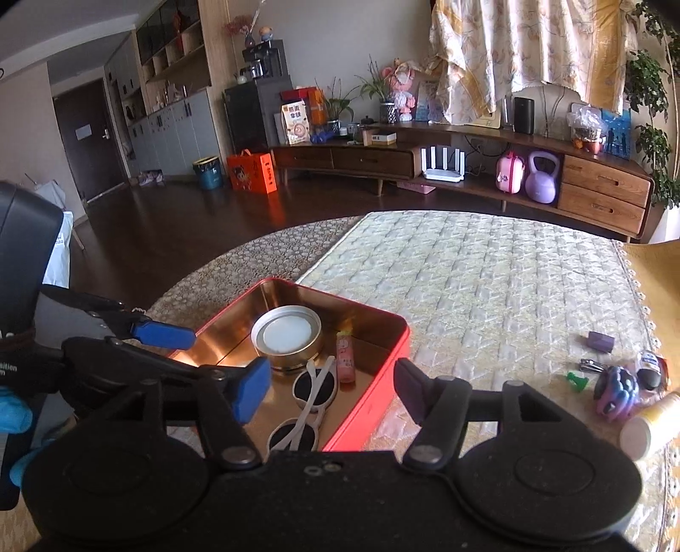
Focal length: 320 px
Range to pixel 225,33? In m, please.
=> 2.051 m from the camera.
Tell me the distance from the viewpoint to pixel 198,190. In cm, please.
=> About 284.9 cm from the camera.
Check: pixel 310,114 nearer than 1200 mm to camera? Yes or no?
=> No
